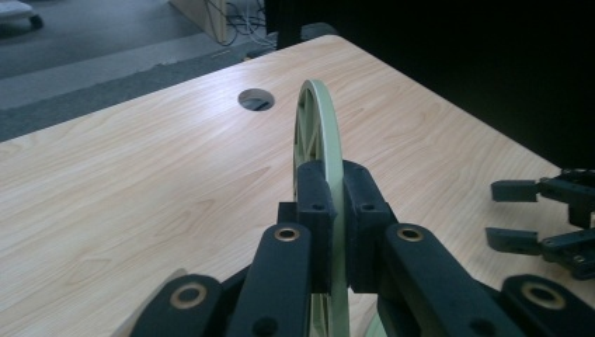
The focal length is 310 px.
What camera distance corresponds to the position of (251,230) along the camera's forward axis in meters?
0.285

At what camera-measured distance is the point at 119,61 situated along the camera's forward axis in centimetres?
136.0

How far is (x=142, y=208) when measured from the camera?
0.284 metres

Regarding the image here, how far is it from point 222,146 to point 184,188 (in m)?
0.068

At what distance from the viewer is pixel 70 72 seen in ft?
4.153

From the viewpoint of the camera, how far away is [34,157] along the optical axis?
11.93 inches

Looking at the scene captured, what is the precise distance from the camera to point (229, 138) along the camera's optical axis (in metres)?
0.358

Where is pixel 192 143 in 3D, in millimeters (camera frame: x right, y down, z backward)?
(-119, -28, -345)

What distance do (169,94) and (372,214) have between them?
381 mm

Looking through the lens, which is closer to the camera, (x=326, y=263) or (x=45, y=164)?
(x=326, y=263)

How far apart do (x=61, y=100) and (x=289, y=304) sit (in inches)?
57.07

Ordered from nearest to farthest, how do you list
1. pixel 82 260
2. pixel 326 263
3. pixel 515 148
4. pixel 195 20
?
pixel 326 263
pixel 82 260
pixel 515 148
pixel 195 20

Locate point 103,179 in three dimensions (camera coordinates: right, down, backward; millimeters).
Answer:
(-192, 10, -299)

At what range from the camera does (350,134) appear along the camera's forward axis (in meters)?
0.392

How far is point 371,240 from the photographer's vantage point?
80 millimetres

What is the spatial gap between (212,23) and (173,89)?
1.311 meters

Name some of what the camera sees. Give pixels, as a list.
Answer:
- held plate [319, 134]

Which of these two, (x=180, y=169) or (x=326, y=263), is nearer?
(x=326, y=263)
